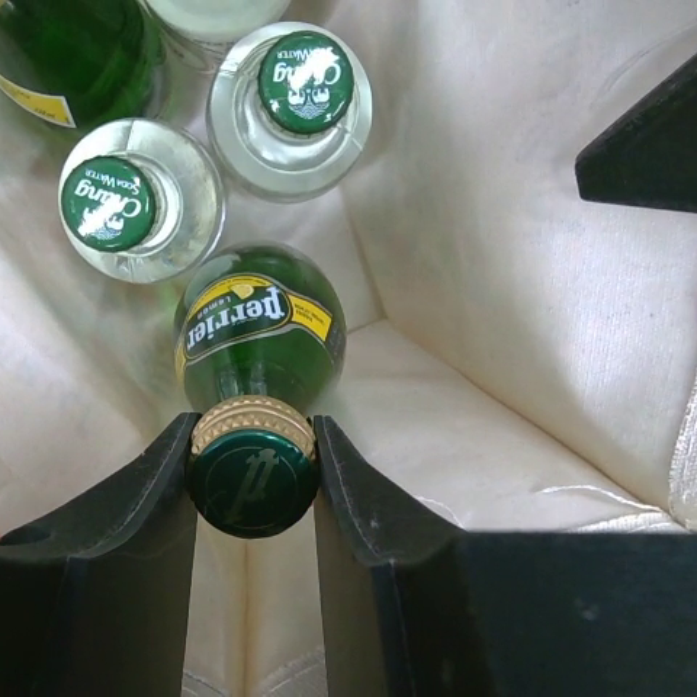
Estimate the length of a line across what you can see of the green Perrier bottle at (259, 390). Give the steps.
Actual size ≈ 4.1 cm
Opposite edges: (185, 390), (323, 390)
Apparent size = 323 − 185 = 138 px
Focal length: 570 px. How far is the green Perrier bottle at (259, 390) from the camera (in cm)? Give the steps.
Depth = focal length × actual size ÷ apparent size = 570 × 4.1 ÷ 138 = 16.9 cm
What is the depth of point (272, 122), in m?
0.16
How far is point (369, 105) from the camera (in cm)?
20.3
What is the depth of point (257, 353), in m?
0.16
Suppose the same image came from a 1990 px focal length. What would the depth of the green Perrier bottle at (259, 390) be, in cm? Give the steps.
Depth = focal length × actual size ÷ apparent size = 1990 × 4.1 ÷ 138 = 59.1 cm
